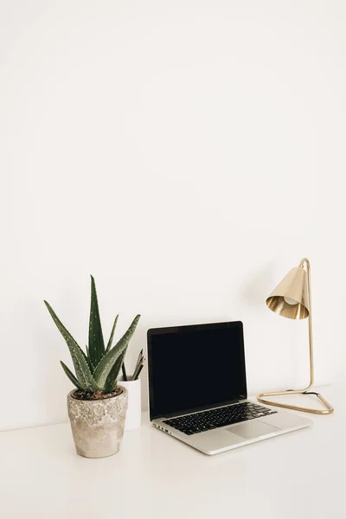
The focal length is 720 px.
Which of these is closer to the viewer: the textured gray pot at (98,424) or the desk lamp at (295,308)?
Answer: The textured gray pot
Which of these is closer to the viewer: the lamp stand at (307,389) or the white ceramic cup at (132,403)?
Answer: The white ceramic cup
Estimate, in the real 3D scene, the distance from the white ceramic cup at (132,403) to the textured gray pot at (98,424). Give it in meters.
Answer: 0.164 m
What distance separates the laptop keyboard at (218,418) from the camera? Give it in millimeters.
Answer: 1564 mm
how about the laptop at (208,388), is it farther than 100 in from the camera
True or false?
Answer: False
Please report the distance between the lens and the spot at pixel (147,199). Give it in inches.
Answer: 65.9 in
